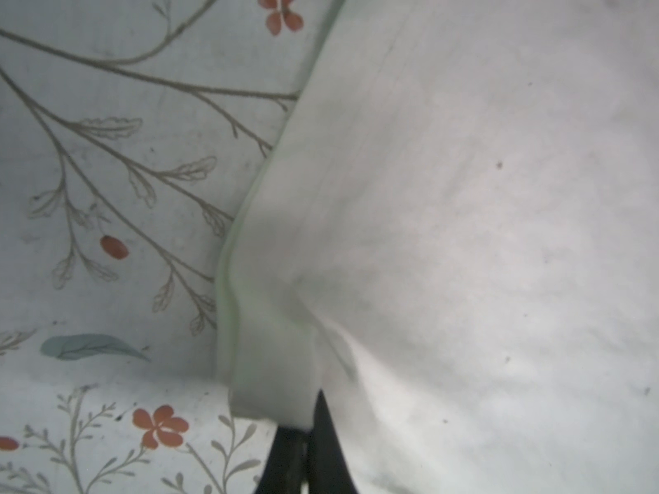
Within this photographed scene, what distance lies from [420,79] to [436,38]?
1.1 centimetres

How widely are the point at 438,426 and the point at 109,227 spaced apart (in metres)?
0.135

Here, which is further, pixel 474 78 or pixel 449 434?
pixel 449 434

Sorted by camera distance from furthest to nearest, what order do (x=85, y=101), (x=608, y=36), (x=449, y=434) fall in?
1. (x=449, y=434)
2. (x=608, y=36)
3. (x=85, y=101)

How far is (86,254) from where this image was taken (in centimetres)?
7.8

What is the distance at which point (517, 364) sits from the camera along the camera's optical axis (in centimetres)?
11.6

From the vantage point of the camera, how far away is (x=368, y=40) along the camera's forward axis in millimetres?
80

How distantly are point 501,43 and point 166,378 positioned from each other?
0.482ft

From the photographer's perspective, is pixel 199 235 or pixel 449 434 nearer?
pixel 199 235

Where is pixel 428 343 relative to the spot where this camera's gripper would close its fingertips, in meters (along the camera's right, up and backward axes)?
(0.046, 0.018, -0.012)

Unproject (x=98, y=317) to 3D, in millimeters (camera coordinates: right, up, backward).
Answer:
(-75, -21, -83)

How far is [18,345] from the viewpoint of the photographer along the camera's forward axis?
7.9 cm

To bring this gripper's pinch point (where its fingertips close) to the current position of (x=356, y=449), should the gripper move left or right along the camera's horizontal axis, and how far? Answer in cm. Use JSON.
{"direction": "right", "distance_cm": 2.0}

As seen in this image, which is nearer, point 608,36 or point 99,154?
point 99,154

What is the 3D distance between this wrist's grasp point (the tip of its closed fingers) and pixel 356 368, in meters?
0.024

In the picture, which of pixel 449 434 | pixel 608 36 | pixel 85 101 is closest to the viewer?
pixel 85 101

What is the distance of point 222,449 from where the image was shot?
0.343 ft

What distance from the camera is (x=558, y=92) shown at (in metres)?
0.095

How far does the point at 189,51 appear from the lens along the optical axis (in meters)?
0.072

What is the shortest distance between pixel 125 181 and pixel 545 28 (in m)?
0.131

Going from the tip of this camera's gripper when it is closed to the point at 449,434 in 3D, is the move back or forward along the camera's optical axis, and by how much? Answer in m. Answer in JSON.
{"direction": "forward", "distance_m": 0.023}

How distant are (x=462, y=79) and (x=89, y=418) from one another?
0.162m

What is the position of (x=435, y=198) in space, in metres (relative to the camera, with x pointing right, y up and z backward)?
(0.034, 0.015, -0.094)

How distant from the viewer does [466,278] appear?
103mm

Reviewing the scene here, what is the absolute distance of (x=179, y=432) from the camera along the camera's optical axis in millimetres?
99

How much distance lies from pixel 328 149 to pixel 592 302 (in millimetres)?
116

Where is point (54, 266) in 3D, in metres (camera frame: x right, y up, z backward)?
(-0.083, -0.006, -0.076)
